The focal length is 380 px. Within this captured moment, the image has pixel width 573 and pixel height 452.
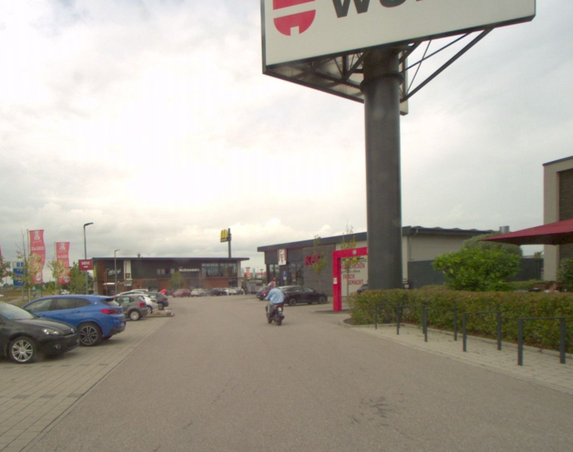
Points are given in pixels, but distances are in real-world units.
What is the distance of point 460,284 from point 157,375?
8995mm

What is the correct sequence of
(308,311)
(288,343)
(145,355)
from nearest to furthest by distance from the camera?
(145,355)
(288,343)
(308,311)

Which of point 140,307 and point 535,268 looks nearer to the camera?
point 140,307

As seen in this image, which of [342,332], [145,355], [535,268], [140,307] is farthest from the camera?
[535,268]

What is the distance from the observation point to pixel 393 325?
13118 millimetres

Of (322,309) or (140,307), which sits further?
(322,309)

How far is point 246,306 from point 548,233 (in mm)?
22759

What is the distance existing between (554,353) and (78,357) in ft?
34.8

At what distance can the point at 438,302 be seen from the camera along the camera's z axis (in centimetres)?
1156

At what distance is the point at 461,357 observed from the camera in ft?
26.6

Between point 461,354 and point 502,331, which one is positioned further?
point 502,331

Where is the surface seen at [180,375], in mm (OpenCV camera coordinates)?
(-2032, 2857, 6791)

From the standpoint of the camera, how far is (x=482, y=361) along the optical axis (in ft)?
25.7

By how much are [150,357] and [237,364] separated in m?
2.51

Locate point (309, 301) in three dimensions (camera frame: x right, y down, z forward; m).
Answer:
(1.57, 5.79, 29.16)

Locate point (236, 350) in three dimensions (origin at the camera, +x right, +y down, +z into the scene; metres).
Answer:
(-1.34, 3.23, 9.53)

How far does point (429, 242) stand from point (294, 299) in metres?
12.7

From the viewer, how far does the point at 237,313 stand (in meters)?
23.6

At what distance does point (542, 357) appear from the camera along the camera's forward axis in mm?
7990

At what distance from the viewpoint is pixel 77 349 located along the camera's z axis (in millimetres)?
8560

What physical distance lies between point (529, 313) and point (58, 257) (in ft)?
118

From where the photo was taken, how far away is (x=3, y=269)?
61.9 ft

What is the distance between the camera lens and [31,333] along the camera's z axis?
750 cm
